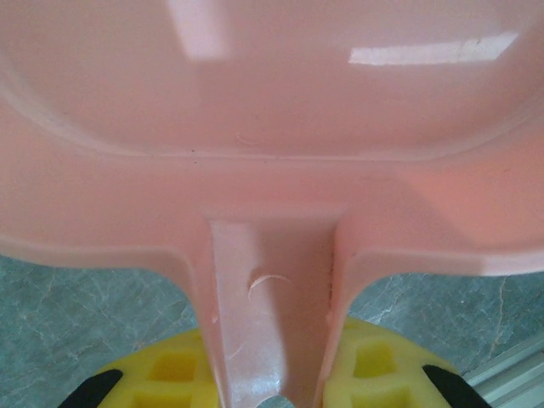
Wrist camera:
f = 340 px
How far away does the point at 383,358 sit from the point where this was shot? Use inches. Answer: ~3 in
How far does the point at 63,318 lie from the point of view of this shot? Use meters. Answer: ~0.31 m
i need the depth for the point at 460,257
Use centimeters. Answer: ~5 cm
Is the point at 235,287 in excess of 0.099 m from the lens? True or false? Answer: False
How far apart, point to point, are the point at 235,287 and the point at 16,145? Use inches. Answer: ~2 in
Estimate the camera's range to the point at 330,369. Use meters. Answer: ~0.06 m
